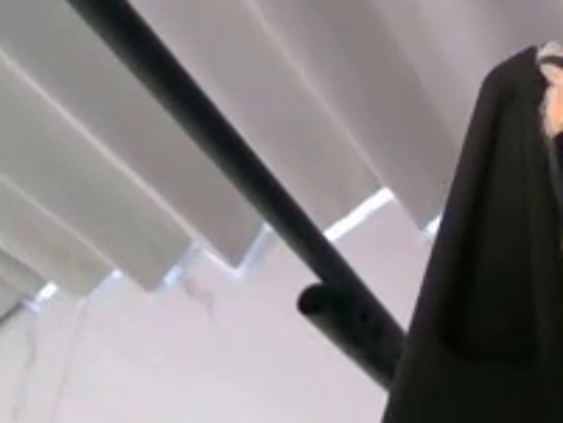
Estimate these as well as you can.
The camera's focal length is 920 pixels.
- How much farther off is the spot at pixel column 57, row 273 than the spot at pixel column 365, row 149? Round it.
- Around 0.4 m
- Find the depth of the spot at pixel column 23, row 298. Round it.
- Around 1.9 m
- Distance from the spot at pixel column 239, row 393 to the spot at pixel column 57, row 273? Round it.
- Around 0.4 m
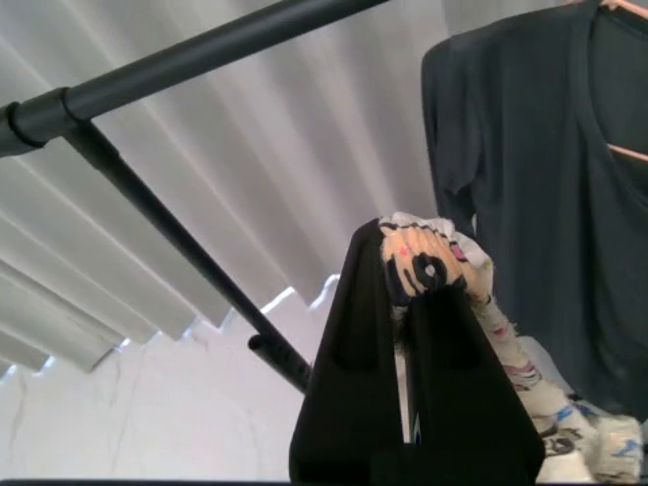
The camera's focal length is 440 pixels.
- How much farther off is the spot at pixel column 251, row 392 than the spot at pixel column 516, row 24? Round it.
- Around 1.0 m
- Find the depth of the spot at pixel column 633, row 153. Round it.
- Around 0.4 m
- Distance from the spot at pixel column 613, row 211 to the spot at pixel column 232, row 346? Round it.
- Around 1.3 m
